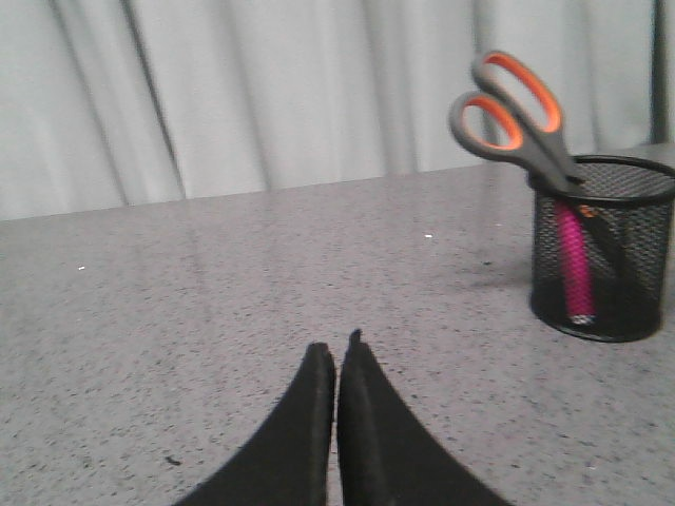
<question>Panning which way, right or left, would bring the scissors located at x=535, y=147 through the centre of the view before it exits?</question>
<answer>right</answer>
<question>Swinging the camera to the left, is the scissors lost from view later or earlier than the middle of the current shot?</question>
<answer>earlier</answer>
